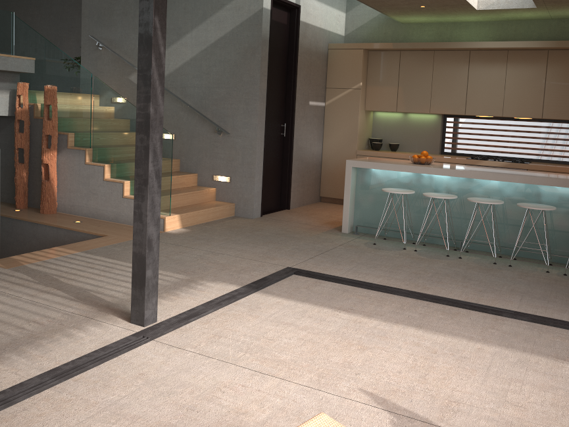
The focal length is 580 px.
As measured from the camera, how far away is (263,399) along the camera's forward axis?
3.03 metres

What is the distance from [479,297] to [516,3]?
4.54m

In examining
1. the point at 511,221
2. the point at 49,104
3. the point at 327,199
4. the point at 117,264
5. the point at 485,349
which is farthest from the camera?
the point at 327,199

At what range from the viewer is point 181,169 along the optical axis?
8278mm

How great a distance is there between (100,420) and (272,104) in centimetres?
592

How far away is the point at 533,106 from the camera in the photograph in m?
8.01

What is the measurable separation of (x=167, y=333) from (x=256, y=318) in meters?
0.66

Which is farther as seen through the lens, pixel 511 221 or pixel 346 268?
pixel 511 221

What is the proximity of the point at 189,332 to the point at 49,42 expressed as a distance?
5245mm

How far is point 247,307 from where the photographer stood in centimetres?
438

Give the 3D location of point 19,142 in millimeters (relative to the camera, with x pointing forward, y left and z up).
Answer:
(7461, 3418, 917)

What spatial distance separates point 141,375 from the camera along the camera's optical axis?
3225mm

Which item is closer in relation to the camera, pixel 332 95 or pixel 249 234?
pixel 249 234

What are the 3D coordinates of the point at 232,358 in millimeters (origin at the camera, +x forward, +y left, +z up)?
(3497, 305, -847)

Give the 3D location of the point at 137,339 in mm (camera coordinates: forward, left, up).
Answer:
(3663, 905, -775)

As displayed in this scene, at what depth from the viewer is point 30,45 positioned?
7.58 metres

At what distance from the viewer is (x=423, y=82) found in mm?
8702

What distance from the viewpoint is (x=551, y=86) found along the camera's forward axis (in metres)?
7.86

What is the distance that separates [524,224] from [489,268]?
0.87 metres

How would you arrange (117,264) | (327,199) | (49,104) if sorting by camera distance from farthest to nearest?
(327,199) > (49,104) > (117,264)

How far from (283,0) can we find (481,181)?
3.60 meters

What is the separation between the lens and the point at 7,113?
755 centimetres

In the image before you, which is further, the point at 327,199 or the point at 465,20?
the point at 327,199
